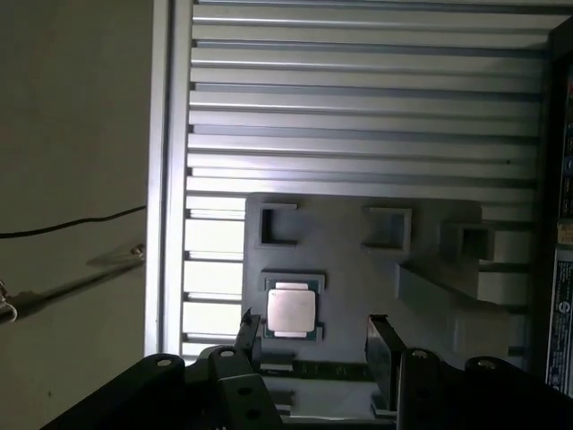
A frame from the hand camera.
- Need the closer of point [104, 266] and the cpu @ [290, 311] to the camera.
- The cpu @ [290, 311]
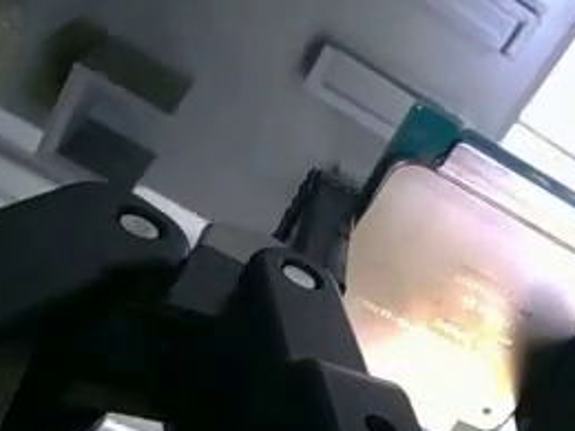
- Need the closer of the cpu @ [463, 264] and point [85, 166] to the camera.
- The cpu @ [463, 264]
